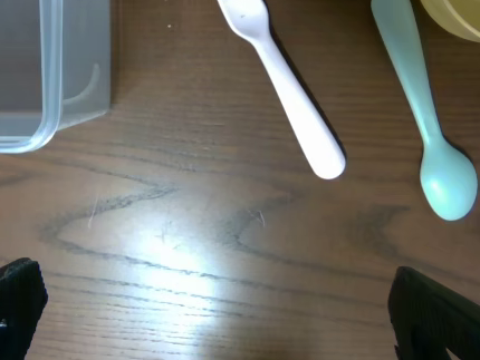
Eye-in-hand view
TCP delta to the white fork (m; count right and down and forward as positive)	[0.02, -0.07, 0.18]
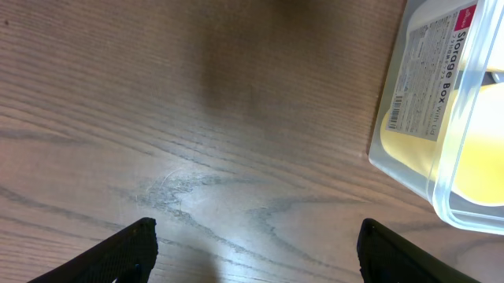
TCP delta to the container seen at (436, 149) (m; use signs: + is right and down and forward)	[0.09, -0.01, 0.05]
